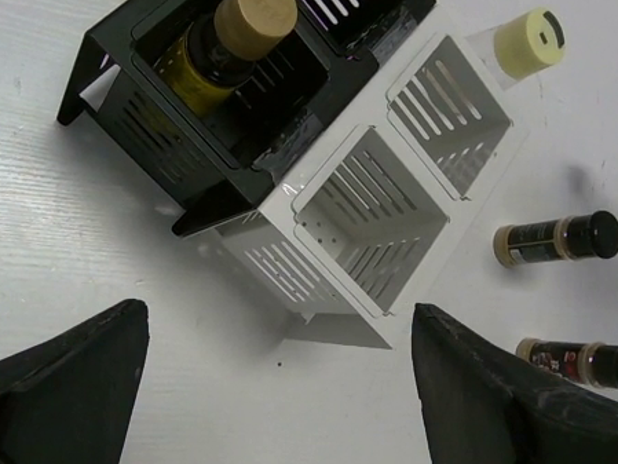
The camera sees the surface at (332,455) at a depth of 41.2 centimeters.
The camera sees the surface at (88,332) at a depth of 11.4 centimeters.
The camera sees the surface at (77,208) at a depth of 34.2 centimeters.
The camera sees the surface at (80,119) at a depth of 35.0 centimeters.
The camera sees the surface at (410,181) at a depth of 32.0 centimeters.
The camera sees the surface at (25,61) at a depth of 33.7 centimeters.
